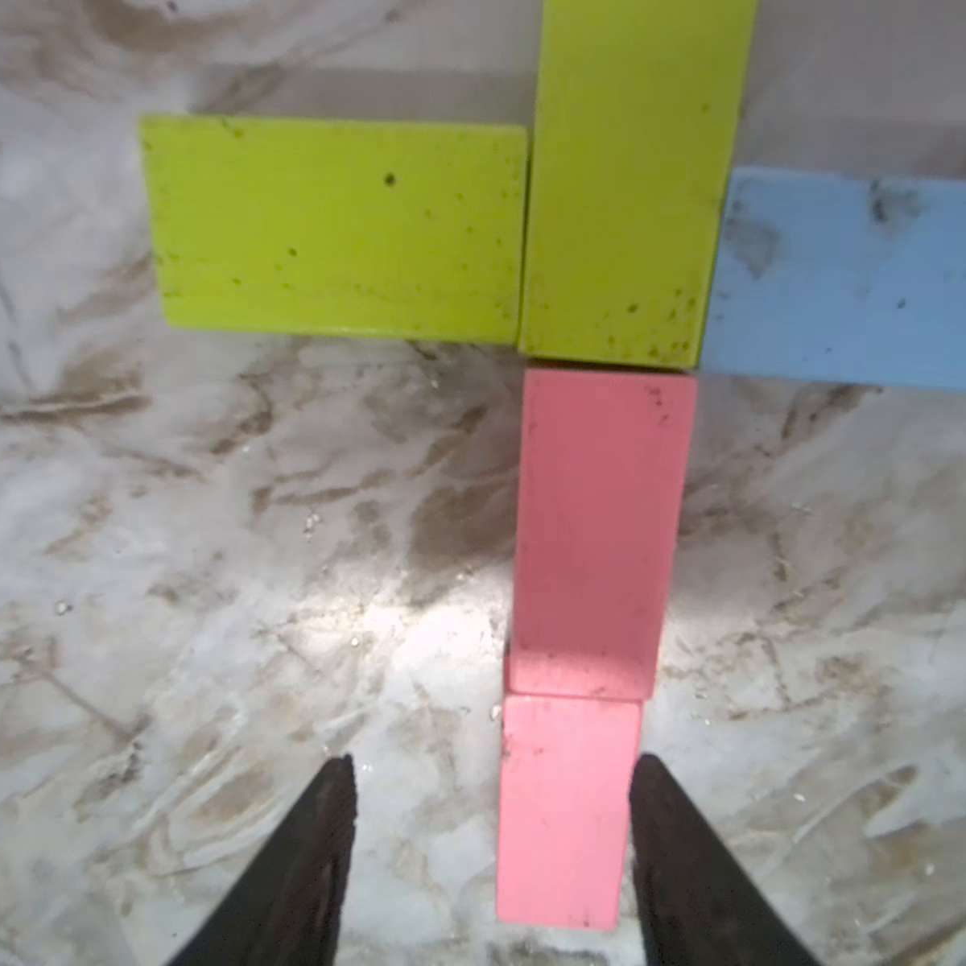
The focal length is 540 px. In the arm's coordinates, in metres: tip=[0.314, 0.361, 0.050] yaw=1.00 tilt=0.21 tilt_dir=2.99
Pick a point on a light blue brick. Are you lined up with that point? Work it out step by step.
Light blue brick: pixel (921, 282)
Spot straight below the gripper: (505, 719)
Gap right in the picture ≈ 0.063 m
Gap up in the picture ≈ 0.079 m
Picture right, in the arm's axes = (cos(yaw), sin(yaw)) = (cos(1.00), sin(1.00)) = (0.540, 0.841)
Picture up, in the arm's axes = (-sin(yaw), cos(yaw)) = (-0.841, 0.540)
Move = gap right · picture right + gap up · picture up = 0.063 · (0.540, 0.841) + 0.079 · (-0.841, 0.540) = (-0.032, 0.096) m
New position = tip + move = (0.314, 0.361) + (-0.032, 0.096) = (0.282, 0.457) m
Distance to move = √((-0.032)² + 0.096²) = 0.101 m
Lined up (within 0.02 m)? 0.101 ≥ 0.02, so no
